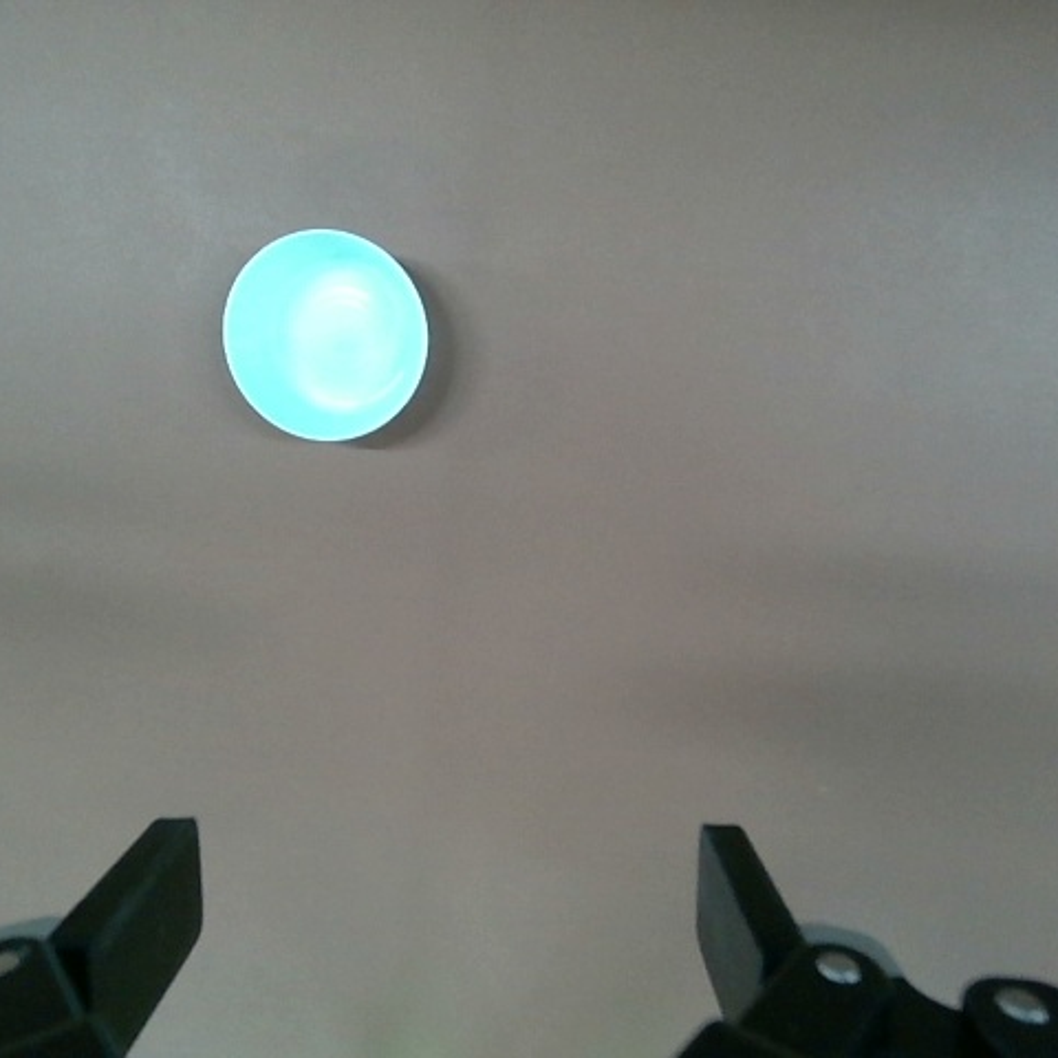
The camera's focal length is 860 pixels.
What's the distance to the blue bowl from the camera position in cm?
53.0
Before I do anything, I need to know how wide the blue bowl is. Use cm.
12.1
